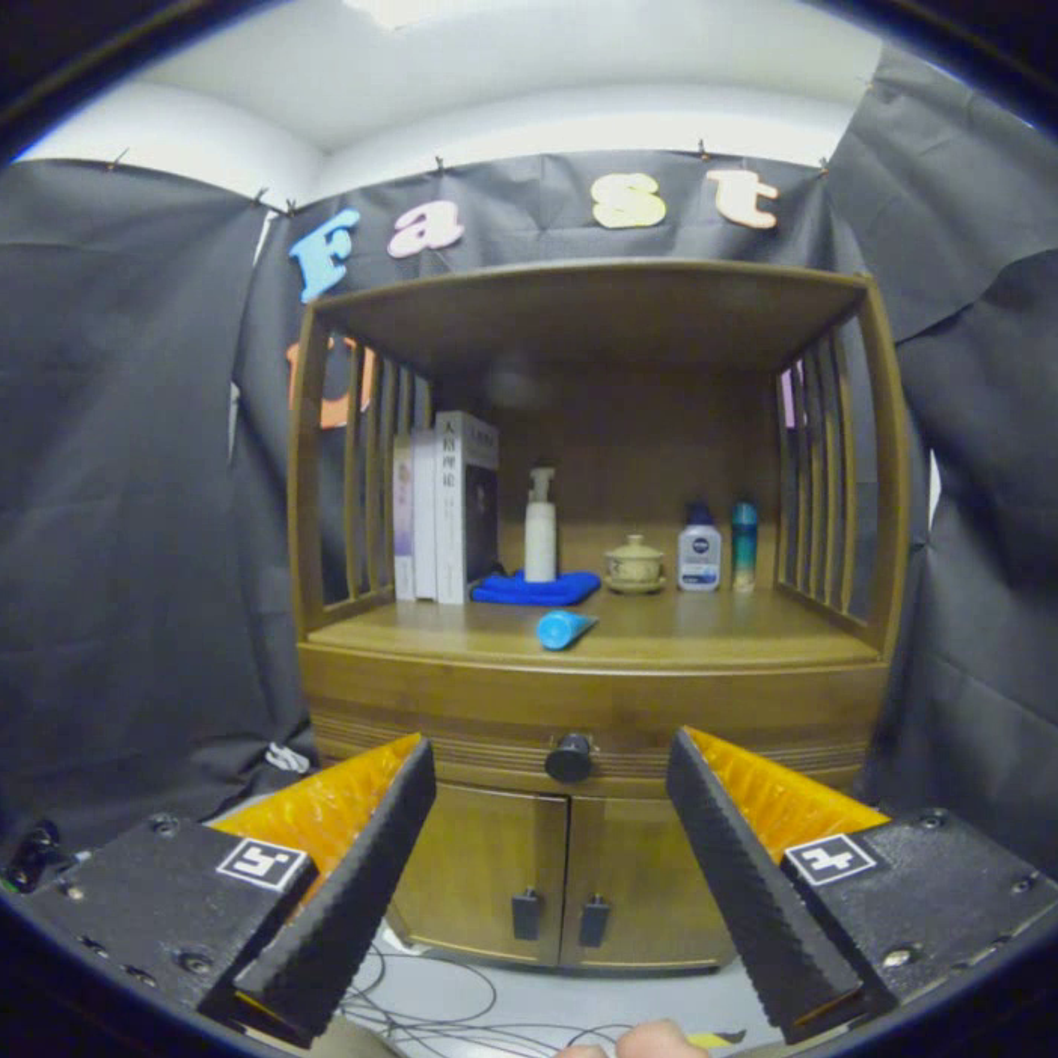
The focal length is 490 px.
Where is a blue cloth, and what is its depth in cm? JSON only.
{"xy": [502, 590], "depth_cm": 61.2}
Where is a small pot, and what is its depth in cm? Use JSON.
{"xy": [636, 577], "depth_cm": 64.4}
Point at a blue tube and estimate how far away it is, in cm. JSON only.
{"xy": [562, 623], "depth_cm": 42.3}
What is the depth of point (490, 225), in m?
0.839
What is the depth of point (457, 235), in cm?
86.7
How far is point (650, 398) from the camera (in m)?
0.684
